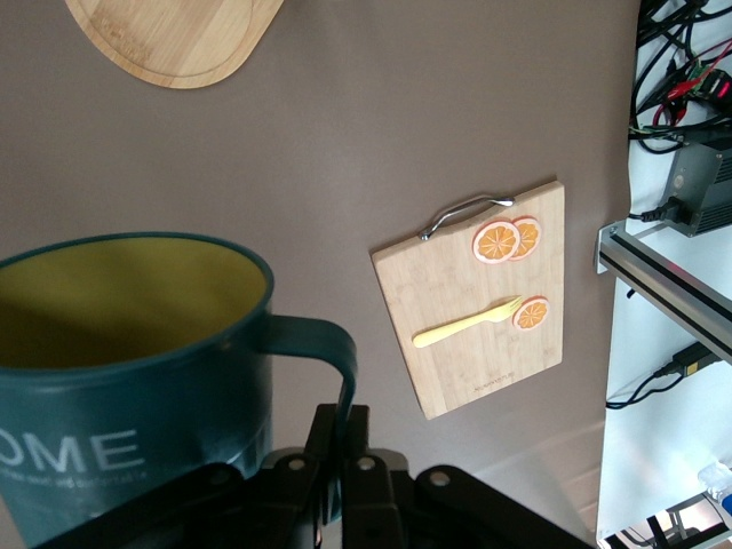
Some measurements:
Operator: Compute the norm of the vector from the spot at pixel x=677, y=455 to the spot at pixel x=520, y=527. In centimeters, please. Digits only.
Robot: 136.2
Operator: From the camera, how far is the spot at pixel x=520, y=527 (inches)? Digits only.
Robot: 3.7
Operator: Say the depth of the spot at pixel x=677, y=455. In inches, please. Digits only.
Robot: 45.0
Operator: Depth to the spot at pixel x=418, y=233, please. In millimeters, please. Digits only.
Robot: 509
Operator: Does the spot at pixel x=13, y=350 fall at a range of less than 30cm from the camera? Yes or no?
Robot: yes
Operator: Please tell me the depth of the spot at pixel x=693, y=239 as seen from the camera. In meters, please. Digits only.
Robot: 0.673
